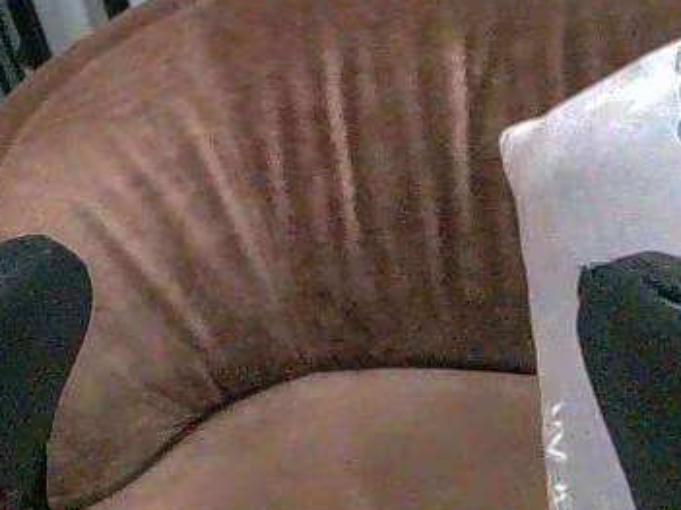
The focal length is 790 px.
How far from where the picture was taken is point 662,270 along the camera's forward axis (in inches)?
3.59

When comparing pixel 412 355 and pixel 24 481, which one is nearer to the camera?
pixel 24 481

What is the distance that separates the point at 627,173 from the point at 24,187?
16.94 inches

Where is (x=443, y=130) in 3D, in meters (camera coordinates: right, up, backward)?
(0.082, 0.100, -0.639)

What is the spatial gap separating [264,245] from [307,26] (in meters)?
0.188

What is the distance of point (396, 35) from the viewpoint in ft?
2.105

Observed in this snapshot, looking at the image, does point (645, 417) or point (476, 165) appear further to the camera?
point (476, 165)

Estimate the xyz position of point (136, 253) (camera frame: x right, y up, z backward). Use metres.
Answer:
(-0.166, 0.002, -0.639)

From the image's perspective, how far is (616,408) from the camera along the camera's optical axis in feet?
0.321

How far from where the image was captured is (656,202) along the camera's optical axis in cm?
42.8

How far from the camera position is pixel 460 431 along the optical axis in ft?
2.103

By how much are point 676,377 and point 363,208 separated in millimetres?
583

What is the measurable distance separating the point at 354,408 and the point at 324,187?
0.190 meters

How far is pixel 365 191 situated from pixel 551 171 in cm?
19.1

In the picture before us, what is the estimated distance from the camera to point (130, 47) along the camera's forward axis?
663 mm

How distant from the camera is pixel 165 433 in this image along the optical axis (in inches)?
27.00

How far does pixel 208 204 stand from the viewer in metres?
0.662

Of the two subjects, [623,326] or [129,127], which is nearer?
[623,326]

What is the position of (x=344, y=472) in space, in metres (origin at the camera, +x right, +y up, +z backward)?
(0.003, -0.167, -0.621)

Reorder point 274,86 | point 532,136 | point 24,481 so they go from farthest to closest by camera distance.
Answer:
point 274,86 → point 532,136 → point 24,481

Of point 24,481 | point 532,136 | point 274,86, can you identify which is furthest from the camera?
point 274,86

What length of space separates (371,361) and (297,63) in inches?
10.72

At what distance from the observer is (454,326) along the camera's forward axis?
2.241 feet
